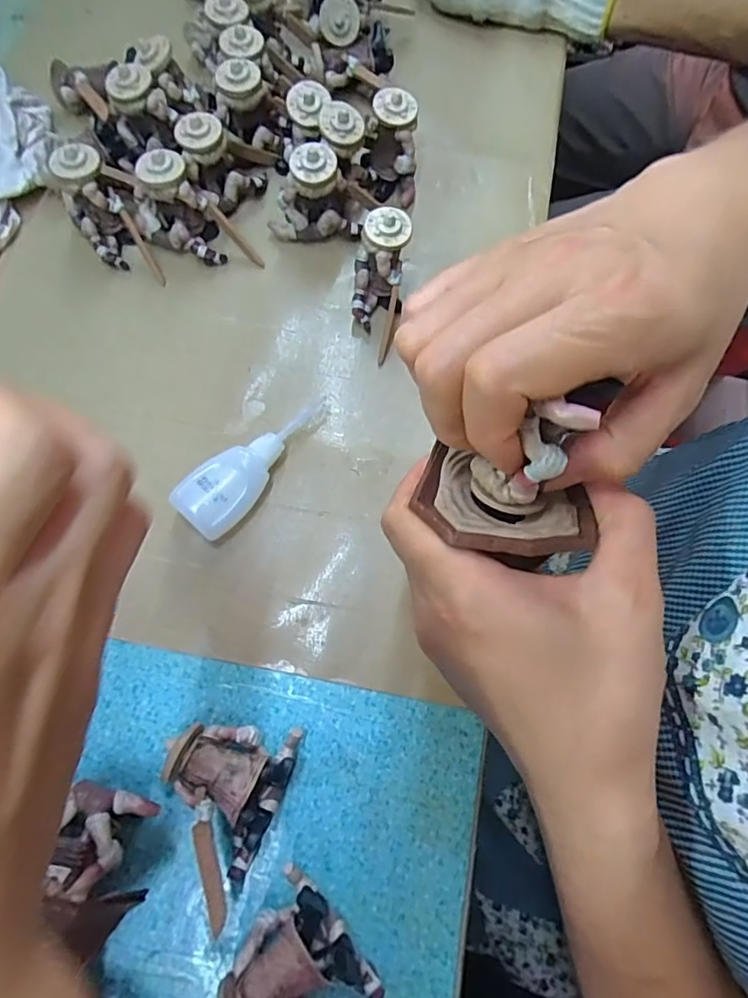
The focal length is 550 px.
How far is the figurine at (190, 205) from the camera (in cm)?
33.5
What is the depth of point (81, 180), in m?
0.31
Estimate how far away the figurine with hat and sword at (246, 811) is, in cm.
25.0
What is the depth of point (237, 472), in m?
0.30
